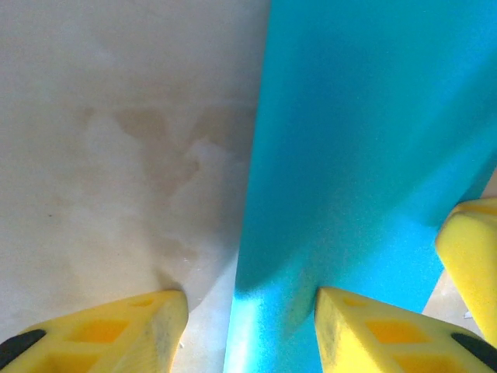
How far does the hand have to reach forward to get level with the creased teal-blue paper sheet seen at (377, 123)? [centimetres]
roughly 1.0 cm
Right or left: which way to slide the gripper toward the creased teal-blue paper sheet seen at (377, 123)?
right
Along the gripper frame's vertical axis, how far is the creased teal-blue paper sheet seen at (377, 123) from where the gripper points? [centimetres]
up: 5.2 cm
